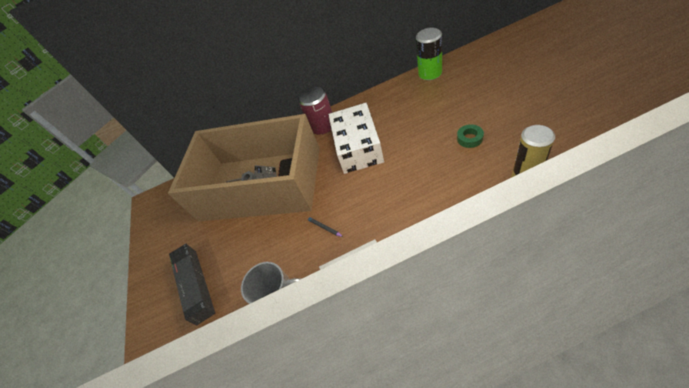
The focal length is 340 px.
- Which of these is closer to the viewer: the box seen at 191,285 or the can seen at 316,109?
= box
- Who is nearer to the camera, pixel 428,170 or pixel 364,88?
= pixel 428,170
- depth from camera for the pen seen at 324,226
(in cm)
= 74
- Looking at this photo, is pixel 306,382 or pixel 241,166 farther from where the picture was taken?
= pixel 241,166
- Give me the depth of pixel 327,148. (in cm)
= 90
